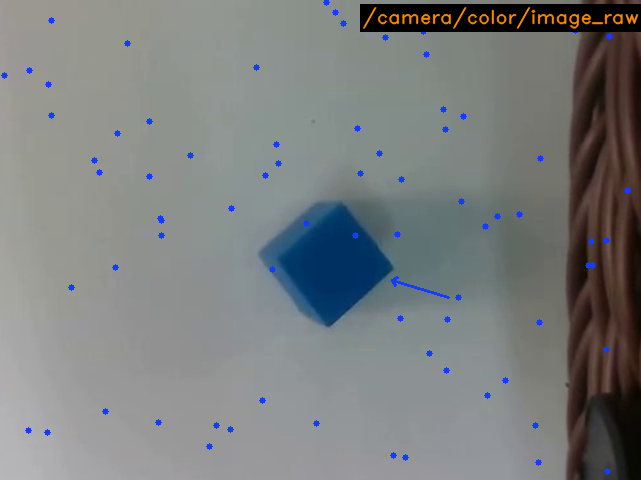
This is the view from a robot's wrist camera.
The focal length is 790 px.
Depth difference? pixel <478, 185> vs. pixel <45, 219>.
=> 4.2 cm
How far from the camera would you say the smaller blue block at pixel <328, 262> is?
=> 26.4 cm
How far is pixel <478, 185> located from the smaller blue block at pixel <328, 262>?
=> 7.7 cm
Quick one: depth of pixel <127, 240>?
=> 27.0 cm
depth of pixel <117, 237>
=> 26.9 cm
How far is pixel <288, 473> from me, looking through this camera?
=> 28.5 cm
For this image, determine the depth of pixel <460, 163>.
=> 30.3 cm
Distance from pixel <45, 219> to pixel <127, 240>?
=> 2.6 cm
